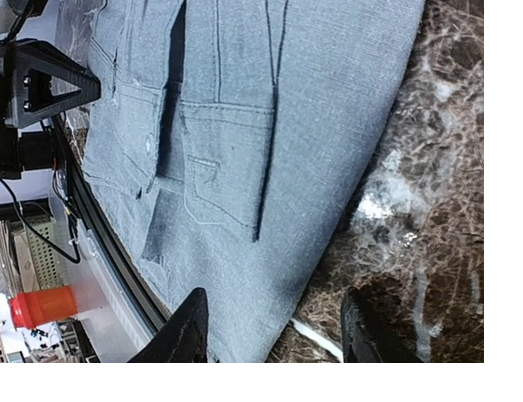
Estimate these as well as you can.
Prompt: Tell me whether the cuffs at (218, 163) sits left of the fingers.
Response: yes

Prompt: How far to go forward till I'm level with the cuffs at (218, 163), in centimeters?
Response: Depth-wise, along the approach, the cuffs at (218, 163) lies in front of the fingers by 4.8 centimetres.

